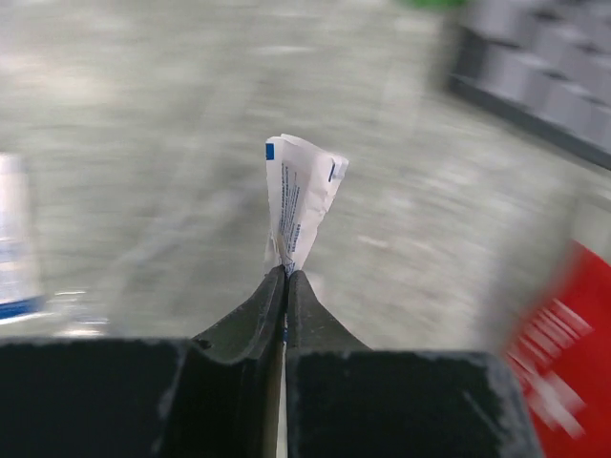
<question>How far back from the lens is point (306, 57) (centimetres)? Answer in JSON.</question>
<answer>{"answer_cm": 24.5}</answer>
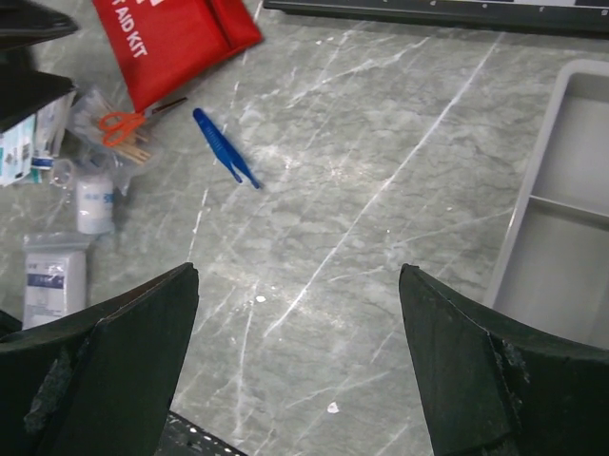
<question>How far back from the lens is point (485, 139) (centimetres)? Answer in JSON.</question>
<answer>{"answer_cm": 27.2}</answer>
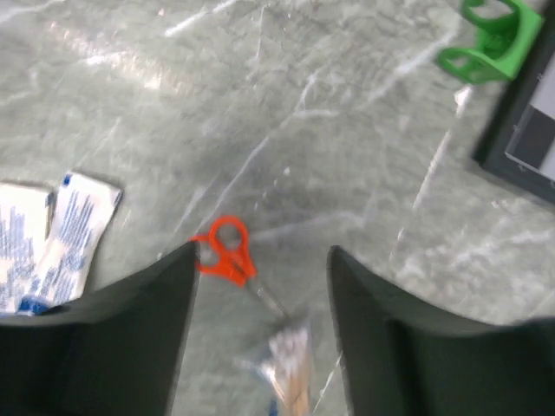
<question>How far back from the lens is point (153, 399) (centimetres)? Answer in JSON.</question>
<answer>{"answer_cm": 10.1}</answer>
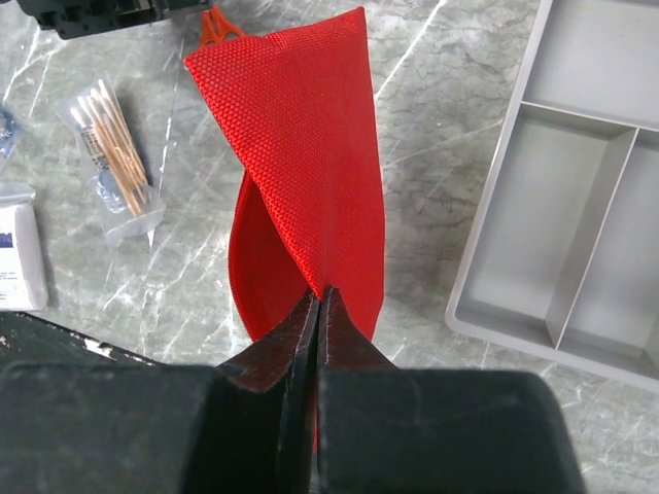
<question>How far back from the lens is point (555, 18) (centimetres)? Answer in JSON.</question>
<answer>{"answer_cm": 25.8}</answer>
